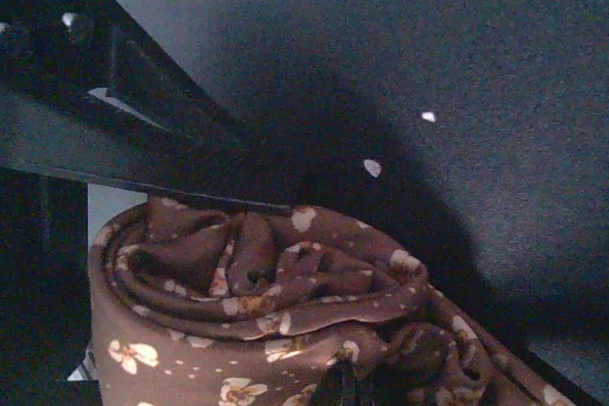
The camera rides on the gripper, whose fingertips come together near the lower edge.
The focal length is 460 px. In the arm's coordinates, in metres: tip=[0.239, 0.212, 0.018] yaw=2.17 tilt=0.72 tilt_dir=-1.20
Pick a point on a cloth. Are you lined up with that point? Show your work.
Cloth: at (226, 311)
Where the gripper would land if lowered vertically: (398, 362)
Error right in the picture ≈ -0.014 m
Error up in the picture ≈ 0.022 m
Picture right, in the arm's axes = (cos(yaw), sin(yaw)) = (cos(2.17), sin(2.17)) = (-0.564, 0.826)
Picture up, in the arm's axes = (-sin(yaw), cos(yaw)) = (-0.826, -0.564)
Move = error right · picture right + error up · picture up = -0.014 · (-0.564, 0.826) + 0.022 · (-0.826, -0.564) = (-0.010, -0.024) m
Goal = tip + move = (0.239, 0.212) + (-0.010, -0.024) = (0.229, 0.188) m
Length of the move = √((-0.010)² + (-0.024)²) = 0.026 m
Lined up (within 0.02 m)? 0.026 ≥ 0.02, so no
